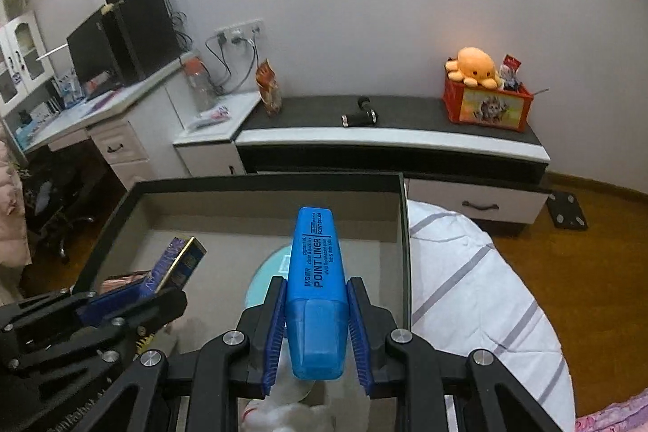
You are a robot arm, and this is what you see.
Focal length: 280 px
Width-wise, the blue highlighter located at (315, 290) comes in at 1 in.
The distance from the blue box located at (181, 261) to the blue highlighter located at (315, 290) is 4 in.
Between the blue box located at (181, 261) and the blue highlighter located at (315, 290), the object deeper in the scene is the blue box.
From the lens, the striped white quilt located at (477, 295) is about 7 in away.
